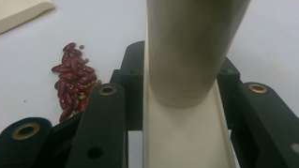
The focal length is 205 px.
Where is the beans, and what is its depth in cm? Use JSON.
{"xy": [72, 84], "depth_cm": 19.4}
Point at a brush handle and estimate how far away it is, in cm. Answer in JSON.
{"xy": [201, 18], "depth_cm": 5.1}
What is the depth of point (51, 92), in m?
0.19
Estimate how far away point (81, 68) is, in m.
0.20
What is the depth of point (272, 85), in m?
0.18
